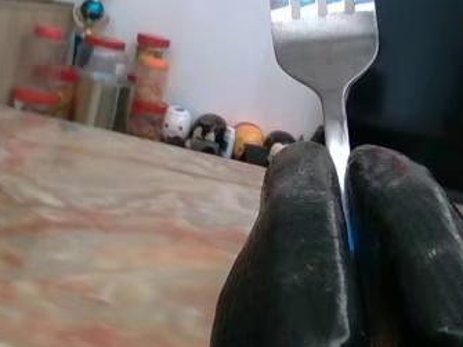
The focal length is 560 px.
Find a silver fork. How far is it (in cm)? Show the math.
Position in the image: (329, 49)
Edges: (271, 28), (374, 17)
Span in pixels = sqrt((374 - 271)^2 + (28 - 17)^2) = 104 px
Real span: about 2.3 cm
Distance from the camera = focal length * real span / span in pixels = 560 * 2.3 / 104 = 12.4 cm
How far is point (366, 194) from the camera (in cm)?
7.7
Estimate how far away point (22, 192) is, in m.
0.613
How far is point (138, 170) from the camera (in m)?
0.801
